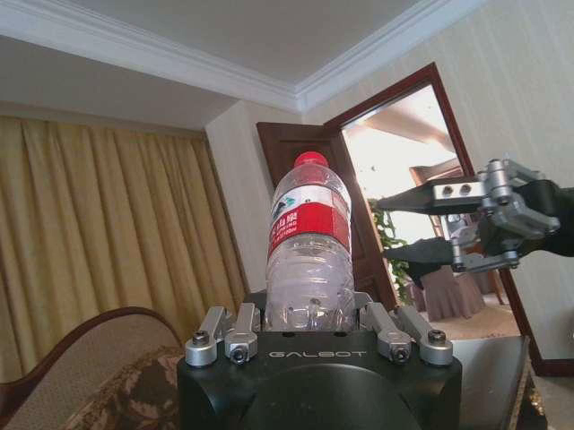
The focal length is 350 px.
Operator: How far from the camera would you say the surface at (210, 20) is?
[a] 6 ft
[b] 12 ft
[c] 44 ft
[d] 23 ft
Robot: [a]
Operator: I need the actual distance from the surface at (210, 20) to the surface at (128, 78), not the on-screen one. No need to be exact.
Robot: 2 ft
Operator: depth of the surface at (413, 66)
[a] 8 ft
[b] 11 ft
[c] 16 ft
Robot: [a]
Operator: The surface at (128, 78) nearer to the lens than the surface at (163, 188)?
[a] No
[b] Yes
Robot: [b]
